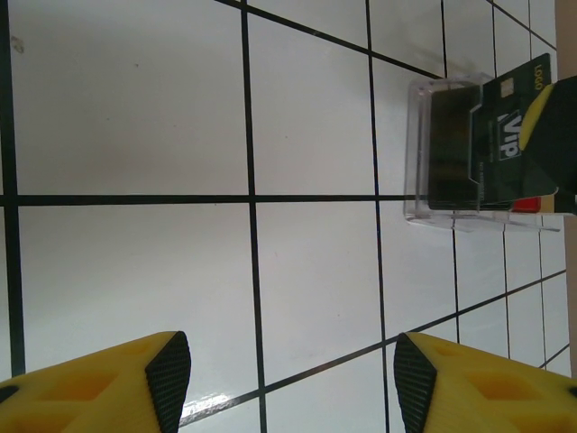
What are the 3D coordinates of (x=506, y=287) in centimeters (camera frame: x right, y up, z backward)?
(22.6, -7.1, -36.4)

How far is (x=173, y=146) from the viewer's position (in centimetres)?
16.0

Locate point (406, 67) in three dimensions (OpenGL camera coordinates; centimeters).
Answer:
(9.1, 11.5, -26.9)

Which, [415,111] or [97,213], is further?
[415,111]

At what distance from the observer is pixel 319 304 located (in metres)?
0.210

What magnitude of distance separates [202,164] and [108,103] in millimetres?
46

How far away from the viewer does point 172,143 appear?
0.160 m

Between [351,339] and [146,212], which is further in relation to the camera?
[351,339]

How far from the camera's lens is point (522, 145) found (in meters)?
0.191

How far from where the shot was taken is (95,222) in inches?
5.52

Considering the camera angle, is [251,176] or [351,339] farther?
[351,339]

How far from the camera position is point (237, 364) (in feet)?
0.579

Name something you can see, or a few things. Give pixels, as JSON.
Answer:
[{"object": "dark card", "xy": [500, 145]}]

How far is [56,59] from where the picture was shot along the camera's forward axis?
0.134 meters

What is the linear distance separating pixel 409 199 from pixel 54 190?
22.4 centimetres

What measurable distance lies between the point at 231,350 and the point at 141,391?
4.41 inches

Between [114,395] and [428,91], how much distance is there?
0.299m

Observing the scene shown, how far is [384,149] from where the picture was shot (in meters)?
0.251
